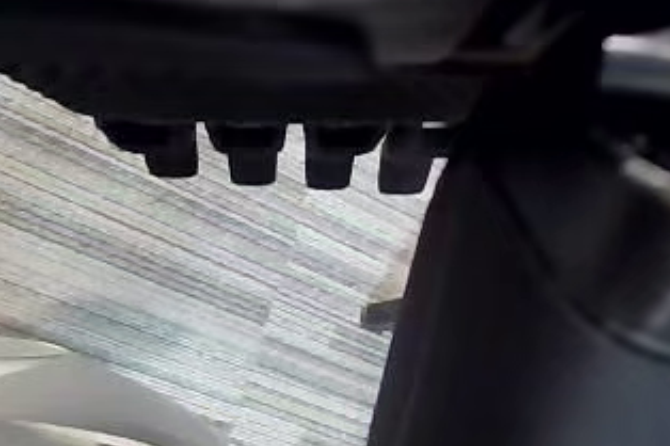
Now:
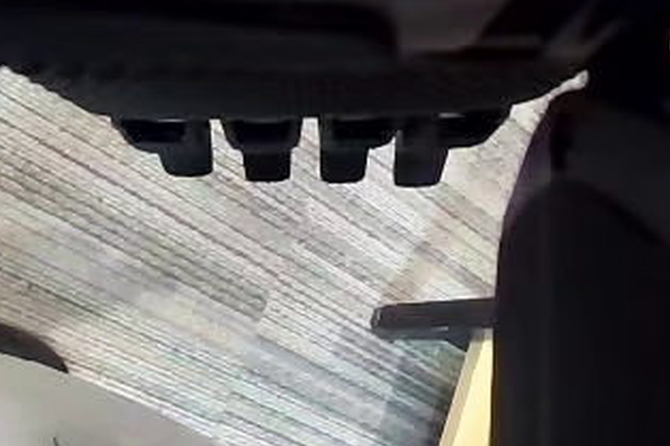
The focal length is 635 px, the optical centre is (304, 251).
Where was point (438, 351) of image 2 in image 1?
hidden
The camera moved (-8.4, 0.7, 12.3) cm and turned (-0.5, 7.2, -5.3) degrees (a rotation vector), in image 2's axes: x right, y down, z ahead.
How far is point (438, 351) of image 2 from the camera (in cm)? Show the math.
Same point in image 1: hidden, so can't triangulate
Depth by eye ≈ 53.9 cm
